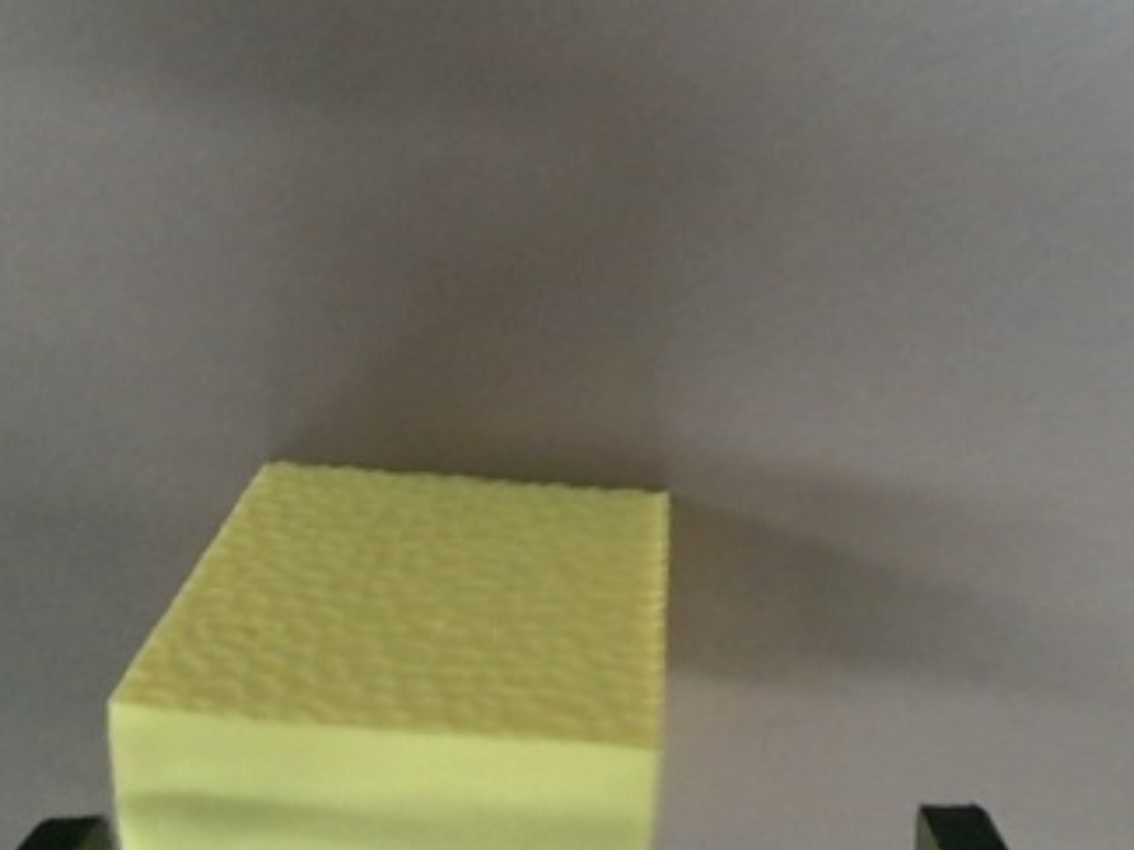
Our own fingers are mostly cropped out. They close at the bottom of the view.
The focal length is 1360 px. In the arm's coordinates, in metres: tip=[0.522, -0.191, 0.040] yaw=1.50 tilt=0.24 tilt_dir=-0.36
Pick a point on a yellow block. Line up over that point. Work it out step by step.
Yellow block: pixel (383, 729)
Where the gripper would land: (518, 834)
Error right in the image ~ -0.012 m
Error up in the image ~ 0.024 m
Image right, in the arm's axes = (cos(yaw), sin(yaw)) = (cos(1.50), sin(1.50)) = (0.071, 0.997)
Image up, in the arm's axes = (-sin(yaw), cos(yaw)) = (-0.997, 0.071)
Move = error right * image right + error up * image up = -0.012 * (0.071, 0.997) + 0.024 * (-0.997, 0.071) = (-0.025, -0.010) m
New position = tip + move = (0.522, -0.191) + (-0.025, -0.010) = (0.497, -0.201) m
Length of the move = sqrt((-0.025)**2 + (-0.010)**2) = 0.027 m
Already lined up (within 0.02 m)? 0.027 >= 0.02, so no
